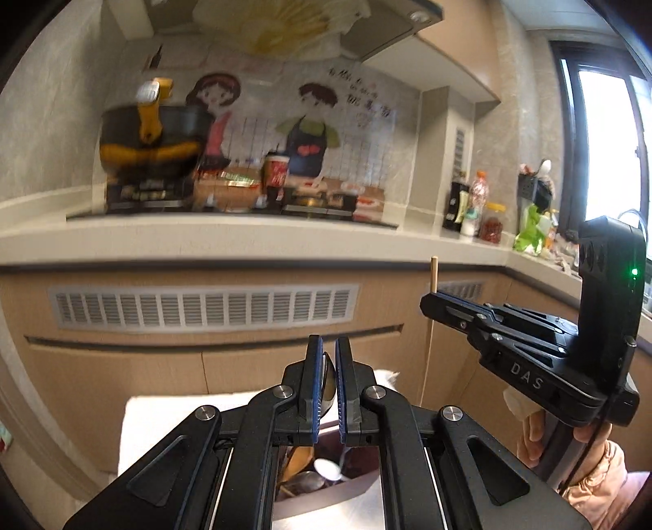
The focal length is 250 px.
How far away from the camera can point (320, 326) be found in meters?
0.467

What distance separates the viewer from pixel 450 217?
946 mm

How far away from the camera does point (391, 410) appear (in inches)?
2.72

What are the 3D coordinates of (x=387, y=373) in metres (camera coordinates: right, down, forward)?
(0.153, 0.246, 0.589)

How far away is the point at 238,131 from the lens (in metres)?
0.748

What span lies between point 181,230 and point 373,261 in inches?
13.17

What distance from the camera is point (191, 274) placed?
33.8cm

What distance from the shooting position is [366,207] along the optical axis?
3.448ft

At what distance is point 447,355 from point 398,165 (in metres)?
0.844

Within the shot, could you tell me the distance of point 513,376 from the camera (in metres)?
0.091

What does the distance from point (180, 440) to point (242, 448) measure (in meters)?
0.021

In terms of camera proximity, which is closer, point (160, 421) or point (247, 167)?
point (160, 421)

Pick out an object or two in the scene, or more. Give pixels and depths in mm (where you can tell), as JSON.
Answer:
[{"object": "bin", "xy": [327, 490], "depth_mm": 201}, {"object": "white cloth", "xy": [163, 420], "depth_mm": 318}, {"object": "chopstick", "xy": [433, 277]}, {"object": "grey translucent spoon", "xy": [328, 387]}]

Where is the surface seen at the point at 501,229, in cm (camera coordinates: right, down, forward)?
(72.2, -19.2, 83.9)

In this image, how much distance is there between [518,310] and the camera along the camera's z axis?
0.159 m

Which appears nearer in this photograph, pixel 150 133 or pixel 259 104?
pixel 150 133

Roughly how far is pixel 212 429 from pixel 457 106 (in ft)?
4.273

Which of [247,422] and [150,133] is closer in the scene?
[247,422]
